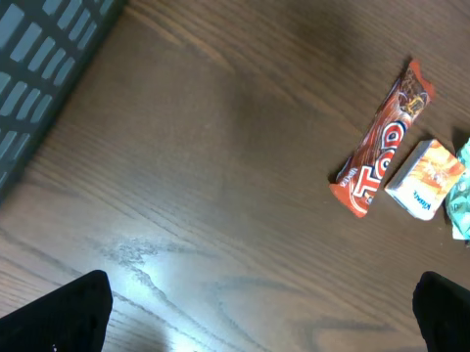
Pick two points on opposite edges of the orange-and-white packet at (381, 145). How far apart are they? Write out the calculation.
Real size ~ 17.1 cm
Edges: (344, 204), (424, 80)
Size in pixels = sqrt((424 - 344)**2 + (204 - 80)**2) = 148 px
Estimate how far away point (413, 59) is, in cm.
36.7
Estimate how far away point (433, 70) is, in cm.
37.0
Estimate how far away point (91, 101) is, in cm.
31.5
